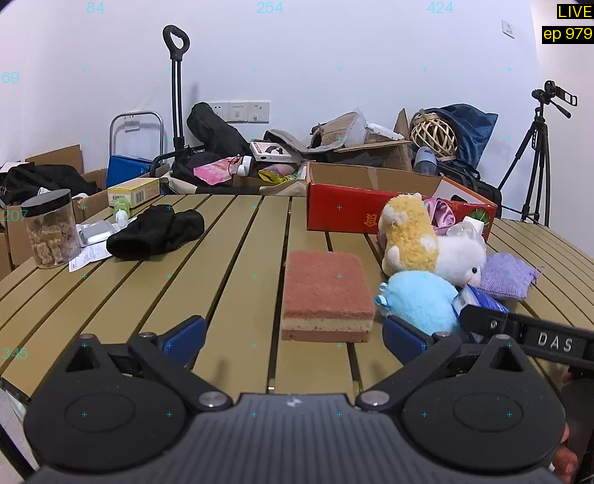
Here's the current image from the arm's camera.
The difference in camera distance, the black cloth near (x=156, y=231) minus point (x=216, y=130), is -62.6 centimetres.
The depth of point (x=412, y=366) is 7.2 centimetres.
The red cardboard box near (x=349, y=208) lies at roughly 39.9 centimetres from the camera.
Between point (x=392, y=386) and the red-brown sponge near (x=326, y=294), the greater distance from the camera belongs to the red-brown sponge near (x=326, y=294).
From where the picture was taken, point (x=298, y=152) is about 73.3 centimetres away.
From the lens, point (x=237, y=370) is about 18.0 centimetres away.
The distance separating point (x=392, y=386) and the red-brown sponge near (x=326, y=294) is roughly 15.2 centimetres.
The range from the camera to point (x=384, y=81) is 95.9 centimetres.
